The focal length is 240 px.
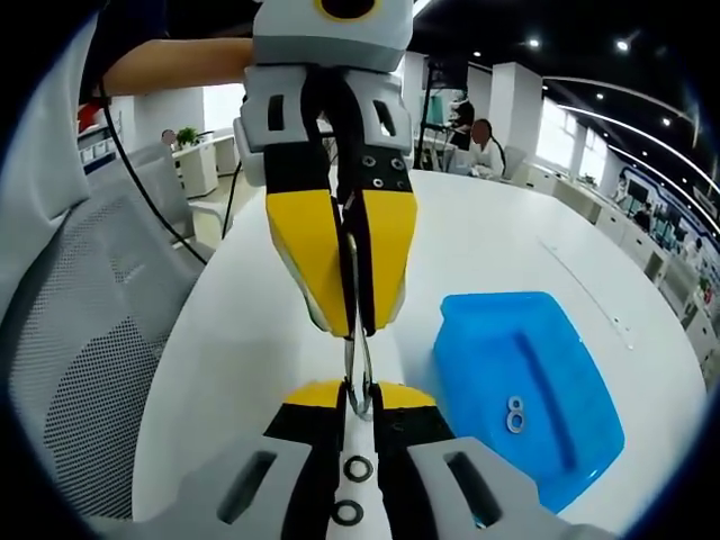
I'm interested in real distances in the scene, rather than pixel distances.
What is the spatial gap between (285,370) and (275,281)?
110 mm

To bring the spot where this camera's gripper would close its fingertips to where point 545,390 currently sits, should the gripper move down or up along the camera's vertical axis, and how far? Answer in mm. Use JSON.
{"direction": "down", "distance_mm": 40}

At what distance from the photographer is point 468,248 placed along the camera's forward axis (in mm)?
331

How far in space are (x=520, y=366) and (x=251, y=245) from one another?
1.134 feet

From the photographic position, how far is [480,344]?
0.189 metres

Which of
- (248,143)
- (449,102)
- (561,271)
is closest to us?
(248,143)

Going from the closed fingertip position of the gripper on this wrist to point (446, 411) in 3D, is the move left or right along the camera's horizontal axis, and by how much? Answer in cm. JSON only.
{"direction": "right", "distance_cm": 5.7}

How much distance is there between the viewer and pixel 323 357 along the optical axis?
0.587ft

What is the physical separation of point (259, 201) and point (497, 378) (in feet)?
1.587

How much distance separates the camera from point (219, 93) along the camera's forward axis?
2.911 meters

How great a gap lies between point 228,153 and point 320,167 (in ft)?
14.028

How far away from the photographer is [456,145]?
1936mm

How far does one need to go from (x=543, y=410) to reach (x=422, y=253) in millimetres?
239

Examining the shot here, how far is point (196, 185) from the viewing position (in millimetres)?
2537

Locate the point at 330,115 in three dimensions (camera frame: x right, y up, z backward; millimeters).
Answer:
(-17, 84, -104)

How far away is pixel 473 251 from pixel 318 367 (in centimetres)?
27.0

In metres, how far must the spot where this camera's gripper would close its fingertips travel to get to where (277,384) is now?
0.075

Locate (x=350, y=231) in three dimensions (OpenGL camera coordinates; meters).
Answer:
(-0.004, 0.016, -0.084)

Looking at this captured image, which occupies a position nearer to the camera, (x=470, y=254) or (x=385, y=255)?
(x=385, y=255)

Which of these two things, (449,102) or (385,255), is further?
(449,102)

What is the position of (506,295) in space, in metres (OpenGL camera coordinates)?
(0.119, -0.016, -0.169)

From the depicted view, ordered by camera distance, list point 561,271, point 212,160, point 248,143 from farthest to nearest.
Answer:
point 212,160 > point 561,271 > point 248,143

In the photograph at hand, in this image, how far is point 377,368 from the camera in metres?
0.174

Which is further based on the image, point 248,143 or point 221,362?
point 221,362

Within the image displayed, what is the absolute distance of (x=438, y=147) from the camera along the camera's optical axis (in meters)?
1.961

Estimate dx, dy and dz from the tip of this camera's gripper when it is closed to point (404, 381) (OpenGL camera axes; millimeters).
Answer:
(28, -18, -39)

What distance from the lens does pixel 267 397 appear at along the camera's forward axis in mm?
145
